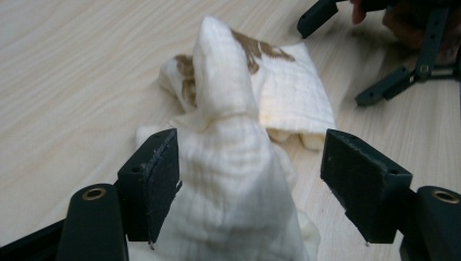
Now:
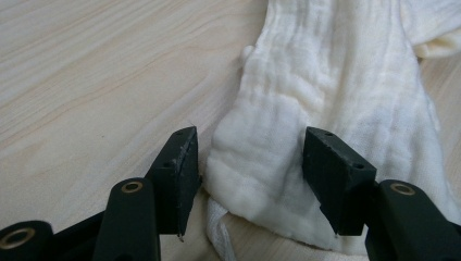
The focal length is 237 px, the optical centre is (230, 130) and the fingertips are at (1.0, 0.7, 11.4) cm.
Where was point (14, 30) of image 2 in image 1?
out of view
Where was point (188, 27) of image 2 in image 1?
[86, 110]
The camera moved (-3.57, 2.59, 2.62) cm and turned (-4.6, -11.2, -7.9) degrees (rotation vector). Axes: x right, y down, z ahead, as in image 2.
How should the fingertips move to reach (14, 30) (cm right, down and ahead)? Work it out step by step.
In image 1: out of view, so can't triangulate
Depth ~ 14.0 cm
Right of the camera = (x - centre x) * depth / focal length = (14 - 230) * 14.0 / 237 = -12.8 cm
Down from the camera = (y - centre y) * depth / focal length = (30 - 130) * 14.0 / 237 = -5.9 cm
Offset = (right, down, depth) - fingertips = (-12.8, -5.9, 14.0) - (1.0, 0.7, 11.4) = (-13.8, -6.6, 2.6) cm
Is that point where the fingertips would close? no
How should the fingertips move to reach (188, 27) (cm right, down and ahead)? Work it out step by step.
In image 1: (86, 110)
Lens distortion: small
Without the rotation = (86, 110) rotated by (4.6, 11.2, 7.9) degrees = (147, 78)
Parallax in y = 78 - 27 = 51 px
Pixels from centre = 78 - 130 = -52 px
Depth = (focal length * move down - pixels from centre * move ahead) / parallax = (237 * 2.59 - (-52) * 2.62) / 51 = (613.83 - (-136.24)) / 51 = 750.07 / 51 = 14.7 cm
Right of the camera = (x - centre x) * depth / focal length = (188 - 230) * 14.7 / 237 = -2.6 cm
Down from the camera = (y - centre y) * depth / focal length = (27 - 130) * 14.7 / 237 = -6.4 cm
Offset = (right, down, depth) - fingertips = (-2.6, -6.4, 14.7) - (1.0, 0.7, 11.4) = (-3.6, -7.1, 3.3) cm
Is that point where the fingertips would close? no
